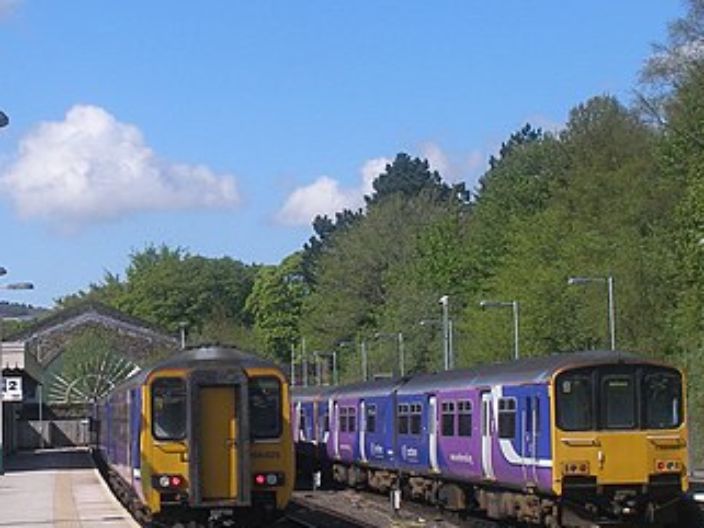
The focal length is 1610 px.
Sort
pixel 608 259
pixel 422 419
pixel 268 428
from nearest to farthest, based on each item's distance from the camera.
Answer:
1. pixel 268 428
2. pixel 422 419
3. pixel 608 259

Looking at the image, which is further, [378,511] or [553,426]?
[378,511]

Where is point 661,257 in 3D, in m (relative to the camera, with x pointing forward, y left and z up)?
(63.53, -11.93, 0.23)

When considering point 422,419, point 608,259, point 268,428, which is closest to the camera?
point 268,428

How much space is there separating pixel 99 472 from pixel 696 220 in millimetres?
23239

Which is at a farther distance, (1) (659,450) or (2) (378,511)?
(2) (378,511)

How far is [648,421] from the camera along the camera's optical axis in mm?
24558

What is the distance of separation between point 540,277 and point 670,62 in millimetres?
10179

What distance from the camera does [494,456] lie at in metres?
27.0

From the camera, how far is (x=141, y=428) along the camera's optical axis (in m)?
21.8

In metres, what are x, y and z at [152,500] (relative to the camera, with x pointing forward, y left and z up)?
(21.06, 2.63, -3.13)

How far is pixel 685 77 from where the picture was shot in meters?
66.9

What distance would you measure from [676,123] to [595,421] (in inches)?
1816

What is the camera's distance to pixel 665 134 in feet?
238

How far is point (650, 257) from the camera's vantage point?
210ft

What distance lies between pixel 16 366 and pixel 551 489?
4104 cm

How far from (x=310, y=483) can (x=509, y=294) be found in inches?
1053

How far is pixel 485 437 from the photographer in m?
27.6

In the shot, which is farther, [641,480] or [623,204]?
[623,204]

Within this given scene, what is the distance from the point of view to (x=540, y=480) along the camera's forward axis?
24.7m

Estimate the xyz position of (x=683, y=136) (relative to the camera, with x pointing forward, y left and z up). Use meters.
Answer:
(68.34, -13.68, 5.24)

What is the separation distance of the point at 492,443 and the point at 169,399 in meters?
7.60

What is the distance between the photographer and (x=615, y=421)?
963 inches
